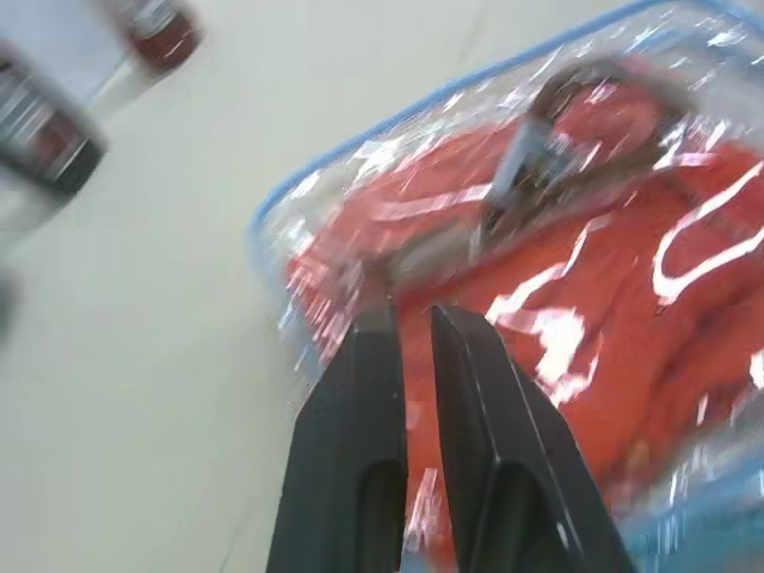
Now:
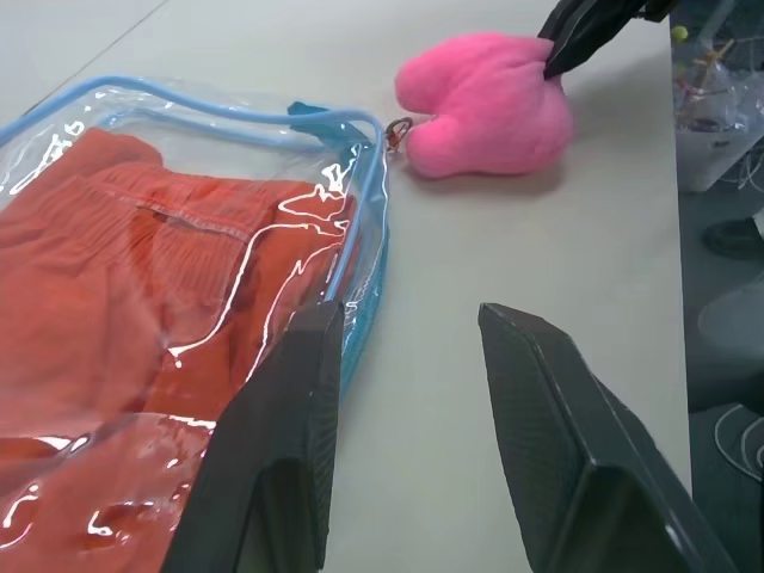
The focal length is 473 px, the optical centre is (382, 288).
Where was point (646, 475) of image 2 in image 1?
on the gripper
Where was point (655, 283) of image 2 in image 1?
out of view
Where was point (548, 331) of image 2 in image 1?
on the gripper
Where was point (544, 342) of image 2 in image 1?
on the gripper
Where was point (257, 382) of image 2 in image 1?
on the gripper
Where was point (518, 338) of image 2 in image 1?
on the gripper
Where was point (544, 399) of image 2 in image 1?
on the gripper
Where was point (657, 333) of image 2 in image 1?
out of view
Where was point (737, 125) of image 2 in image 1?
out of view
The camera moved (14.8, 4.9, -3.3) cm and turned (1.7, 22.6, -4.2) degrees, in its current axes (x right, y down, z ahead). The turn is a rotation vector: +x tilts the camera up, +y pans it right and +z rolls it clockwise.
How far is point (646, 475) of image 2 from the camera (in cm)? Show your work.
In image 1: it moves with the camera, so can't triangulate
Depth by eye ≈ 5.6 cm
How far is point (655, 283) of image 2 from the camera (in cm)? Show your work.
In image 1: out of view, so can't triangulate
Depth by eye ≈ 22.7 cm
